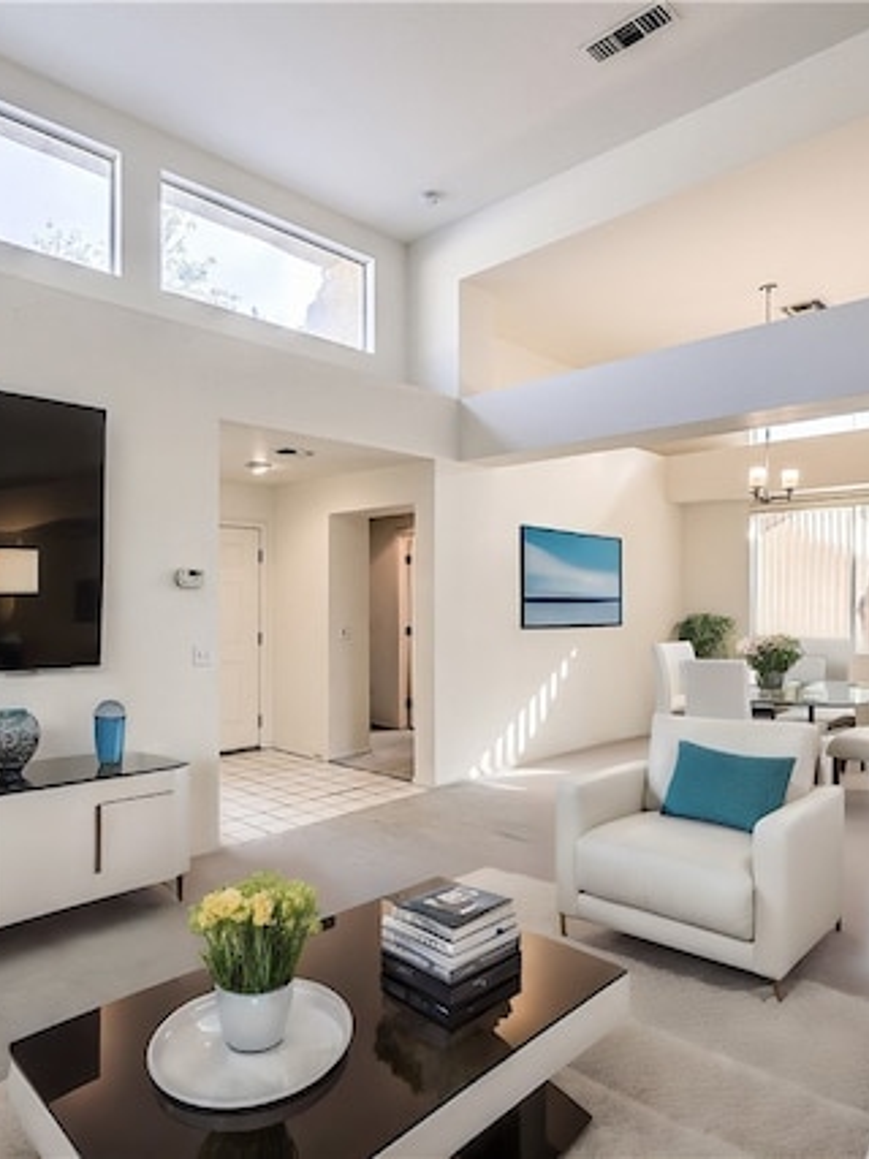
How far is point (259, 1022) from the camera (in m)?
1.677
